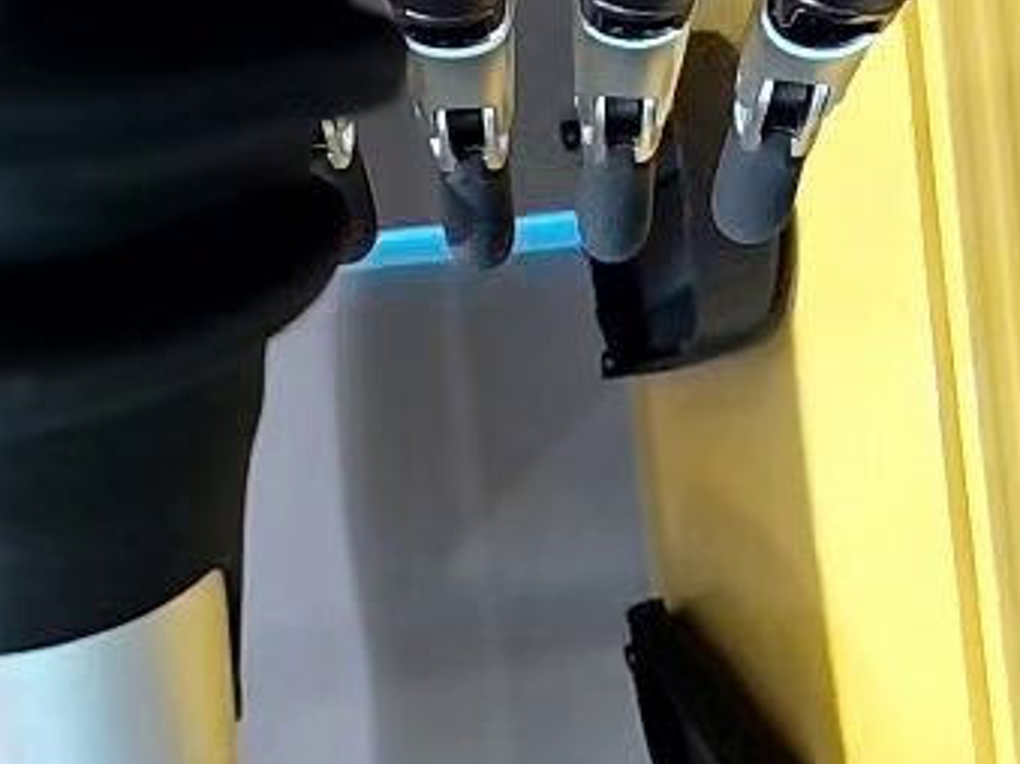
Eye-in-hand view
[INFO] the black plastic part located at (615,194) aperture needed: 0.014 m.
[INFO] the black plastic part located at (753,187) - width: 0.014 m.
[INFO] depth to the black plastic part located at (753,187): 0.162 m.
